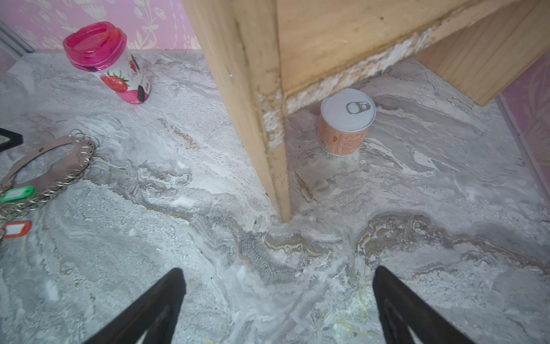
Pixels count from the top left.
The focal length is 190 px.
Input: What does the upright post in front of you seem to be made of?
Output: It seems to be made of wood.
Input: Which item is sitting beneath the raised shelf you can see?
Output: A can with a pull tab
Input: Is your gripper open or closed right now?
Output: My gripper is open, with its two fingers spread apart.
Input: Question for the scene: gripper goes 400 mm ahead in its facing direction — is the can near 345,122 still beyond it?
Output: no
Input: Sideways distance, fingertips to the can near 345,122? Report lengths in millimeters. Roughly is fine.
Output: right: 98 mm
